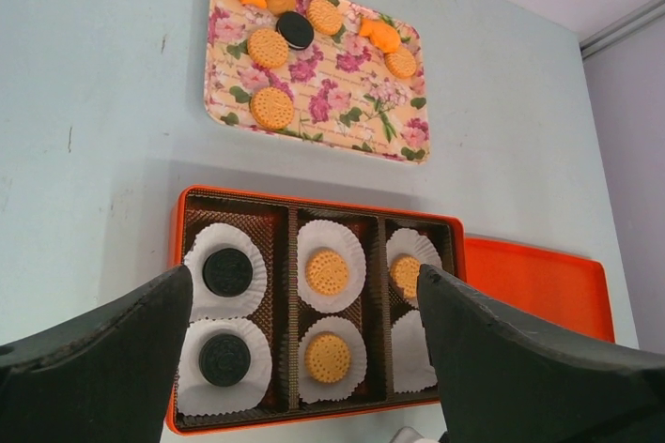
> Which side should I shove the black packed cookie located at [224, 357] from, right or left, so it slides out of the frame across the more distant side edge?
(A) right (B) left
B
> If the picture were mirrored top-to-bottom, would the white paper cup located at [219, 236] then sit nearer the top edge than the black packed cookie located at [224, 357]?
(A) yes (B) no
B
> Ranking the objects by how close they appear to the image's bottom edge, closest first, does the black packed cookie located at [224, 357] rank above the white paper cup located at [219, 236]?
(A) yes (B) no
A
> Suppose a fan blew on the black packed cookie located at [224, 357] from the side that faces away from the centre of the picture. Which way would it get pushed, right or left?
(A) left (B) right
B
